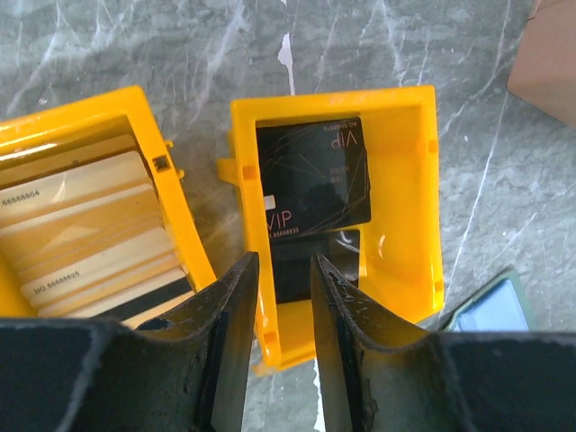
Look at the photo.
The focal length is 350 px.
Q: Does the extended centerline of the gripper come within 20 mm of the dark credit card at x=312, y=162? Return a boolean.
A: false
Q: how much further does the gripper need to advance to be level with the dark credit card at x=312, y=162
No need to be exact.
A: 0.10 m forward.
